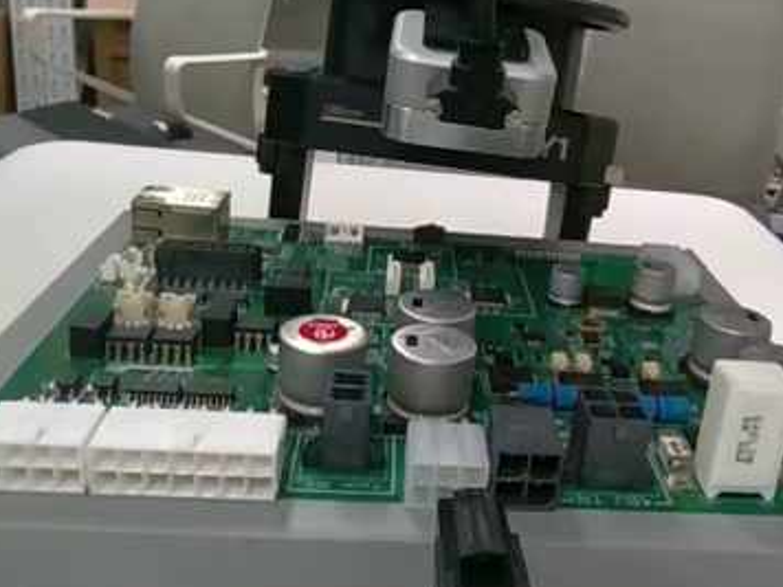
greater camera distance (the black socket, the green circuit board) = the green circuit board
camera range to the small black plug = 0.12 m
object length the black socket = 0.02 m
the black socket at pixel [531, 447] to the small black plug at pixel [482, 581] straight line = 0.04 m
